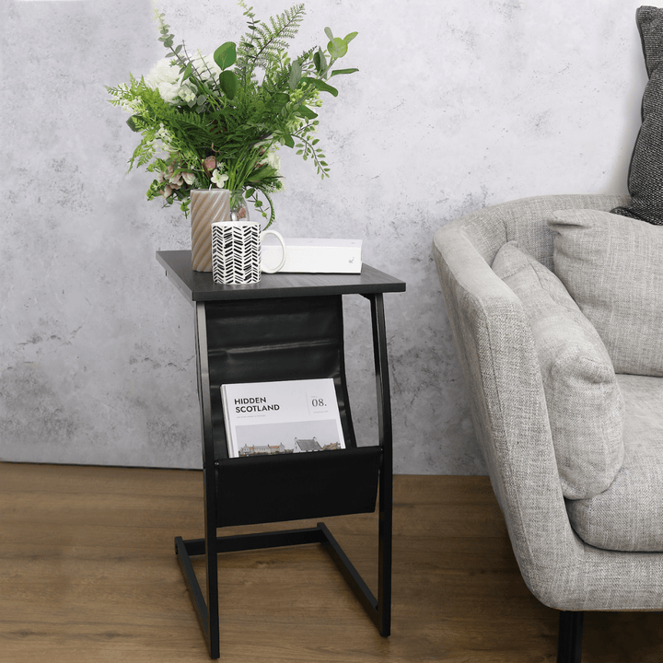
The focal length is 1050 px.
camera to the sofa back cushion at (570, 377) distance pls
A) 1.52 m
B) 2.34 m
A
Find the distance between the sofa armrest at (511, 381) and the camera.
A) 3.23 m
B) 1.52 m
B
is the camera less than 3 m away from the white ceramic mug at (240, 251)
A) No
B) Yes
B
